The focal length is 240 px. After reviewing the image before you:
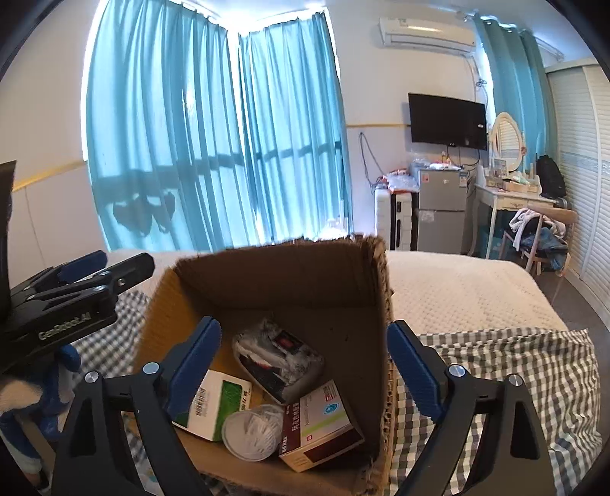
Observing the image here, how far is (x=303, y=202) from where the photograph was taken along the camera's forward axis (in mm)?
2245

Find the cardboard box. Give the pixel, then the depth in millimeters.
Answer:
(275,282), 290 millimeters

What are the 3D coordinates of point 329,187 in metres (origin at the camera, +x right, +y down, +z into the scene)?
(0.223, -0.639, 2.126)

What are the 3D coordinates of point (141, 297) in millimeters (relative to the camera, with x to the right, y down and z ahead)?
(-393, 100, 456)

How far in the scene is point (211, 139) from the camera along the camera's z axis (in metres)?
1.541

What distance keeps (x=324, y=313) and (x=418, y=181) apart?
5.044 ft

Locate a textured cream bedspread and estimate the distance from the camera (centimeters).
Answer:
(457, 289), 36.1 centimeters

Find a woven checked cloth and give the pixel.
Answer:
[503,366]

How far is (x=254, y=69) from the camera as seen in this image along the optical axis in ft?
5.643

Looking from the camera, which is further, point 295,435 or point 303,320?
point 303,320

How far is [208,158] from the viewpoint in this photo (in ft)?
4.930

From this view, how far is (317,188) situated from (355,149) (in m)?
0.525

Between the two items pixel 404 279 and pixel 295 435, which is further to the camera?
pixel 404 279

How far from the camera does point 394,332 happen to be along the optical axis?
0.104 m

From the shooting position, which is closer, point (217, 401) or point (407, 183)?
point (217, 401)

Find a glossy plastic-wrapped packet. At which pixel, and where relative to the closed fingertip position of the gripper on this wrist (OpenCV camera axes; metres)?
(278, 355), offset (-0.036, 0.087, 0.145)

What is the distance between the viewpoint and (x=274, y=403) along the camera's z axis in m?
0.259

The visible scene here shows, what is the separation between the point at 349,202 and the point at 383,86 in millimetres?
1111

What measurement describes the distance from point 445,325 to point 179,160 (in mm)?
1497

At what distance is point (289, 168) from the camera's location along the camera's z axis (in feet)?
6.977

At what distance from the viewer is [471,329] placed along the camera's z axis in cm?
27.0
